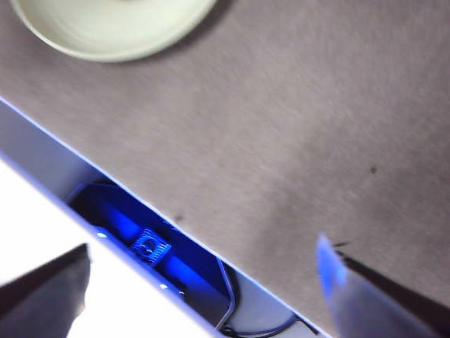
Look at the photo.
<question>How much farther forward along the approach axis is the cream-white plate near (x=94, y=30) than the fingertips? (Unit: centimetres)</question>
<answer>22.7 centimeters.</answer>
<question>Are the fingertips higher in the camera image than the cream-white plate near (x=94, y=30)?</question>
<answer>No.</answer>
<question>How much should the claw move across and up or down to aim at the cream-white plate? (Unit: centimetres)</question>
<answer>Left 10.1 centimeters; up 8.7 centimeters.</answer>
